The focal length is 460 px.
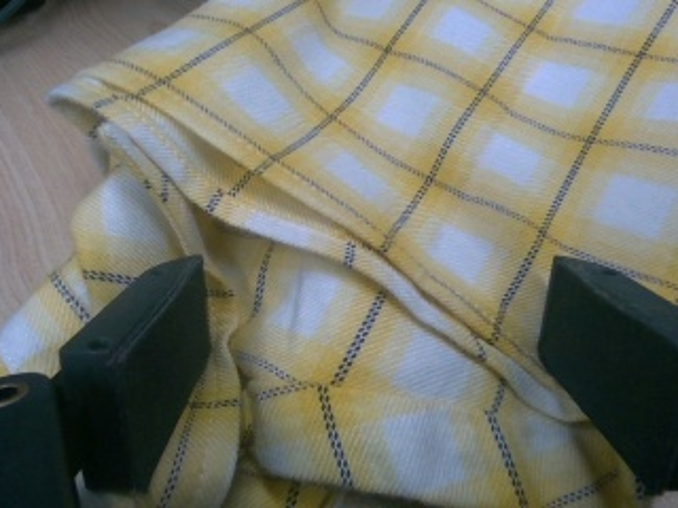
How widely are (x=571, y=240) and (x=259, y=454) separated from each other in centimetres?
9.0

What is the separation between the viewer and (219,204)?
0.11 m

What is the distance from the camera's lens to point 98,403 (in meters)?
0.06

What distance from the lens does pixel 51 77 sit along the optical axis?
0.527ft

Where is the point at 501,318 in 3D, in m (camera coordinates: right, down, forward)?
(0.038, 0.015, 0.108)

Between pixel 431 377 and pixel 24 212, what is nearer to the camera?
pixel 431 377

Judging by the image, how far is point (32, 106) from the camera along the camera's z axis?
153 millimetres

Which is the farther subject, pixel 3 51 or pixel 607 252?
pixel 3 51

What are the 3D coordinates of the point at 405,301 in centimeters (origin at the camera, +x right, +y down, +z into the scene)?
(1.5, 1.1, 10.7)

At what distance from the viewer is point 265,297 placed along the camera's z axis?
0.345ft

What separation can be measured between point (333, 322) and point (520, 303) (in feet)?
0.15

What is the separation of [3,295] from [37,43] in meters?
0.11

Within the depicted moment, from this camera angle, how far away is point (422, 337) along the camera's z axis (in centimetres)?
10.7

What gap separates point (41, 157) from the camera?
0.462 feet

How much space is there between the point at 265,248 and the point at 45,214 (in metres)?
0.07

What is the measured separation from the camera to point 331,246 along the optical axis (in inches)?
4.32
